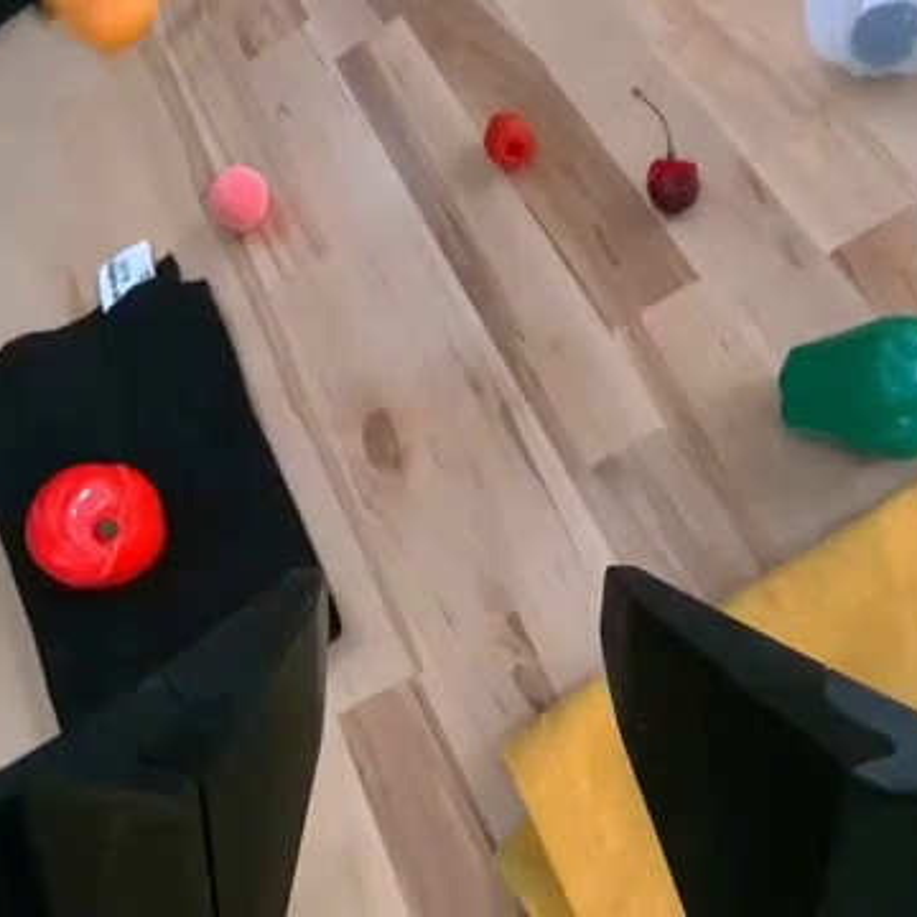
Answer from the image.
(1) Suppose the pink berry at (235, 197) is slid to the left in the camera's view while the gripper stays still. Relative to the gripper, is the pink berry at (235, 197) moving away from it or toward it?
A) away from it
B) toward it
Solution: A
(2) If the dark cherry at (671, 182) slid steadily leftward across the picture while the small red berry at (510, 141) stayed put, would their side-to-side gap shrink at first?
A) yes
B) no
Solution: A
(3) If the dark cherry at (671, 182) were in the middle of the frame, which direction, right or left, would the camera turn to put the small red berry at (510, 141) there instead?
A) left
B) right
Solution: A
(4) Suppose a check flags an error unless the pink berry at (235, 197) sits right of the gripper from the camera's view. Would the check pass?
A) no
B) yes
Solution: A
